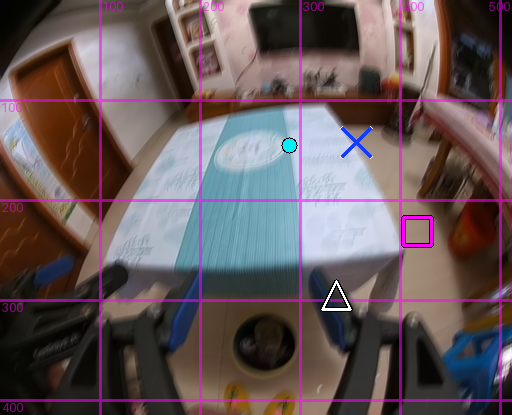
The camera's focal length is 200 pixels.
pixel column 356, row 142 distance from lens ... 156.7 cm
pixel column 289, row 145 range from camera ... 50.3 cm
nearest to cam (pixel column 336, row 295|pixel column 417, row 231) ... pixel column 336, row 295
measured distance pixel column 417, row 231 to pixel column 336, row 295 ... 128.3 cm
